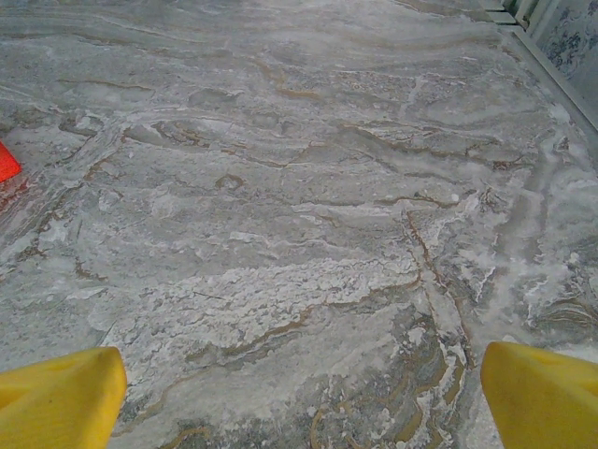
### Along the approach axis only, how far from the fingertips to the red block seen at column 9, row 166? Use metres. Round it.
0.11 metres

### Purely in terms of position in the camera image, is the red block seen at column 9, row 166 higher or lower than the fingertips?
higher

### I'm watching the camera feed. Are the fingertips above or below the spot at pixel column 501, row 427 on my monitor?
above

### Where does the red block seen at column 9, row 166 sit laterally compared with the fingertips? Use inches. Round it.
left 6 inches

